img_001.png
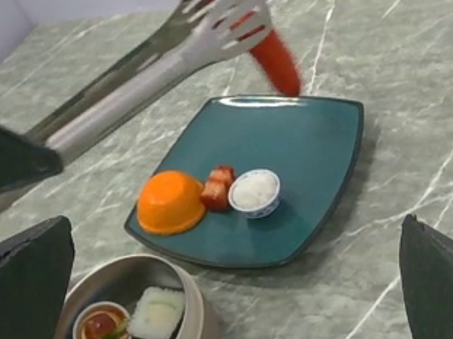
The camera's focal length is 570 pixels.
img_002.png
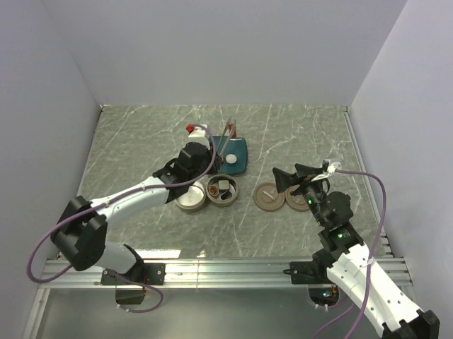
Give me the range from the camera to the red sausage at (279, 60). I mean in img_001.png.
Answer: approx. 432 mm
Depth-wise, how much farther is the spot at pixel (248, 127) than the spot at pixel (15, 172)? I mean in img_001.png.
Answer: approx. 215 mm
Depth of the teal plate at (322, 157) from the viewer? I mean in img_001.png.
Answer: approx. 470 mm
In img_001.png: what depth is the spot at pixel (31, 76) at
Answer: approx. 838 mm
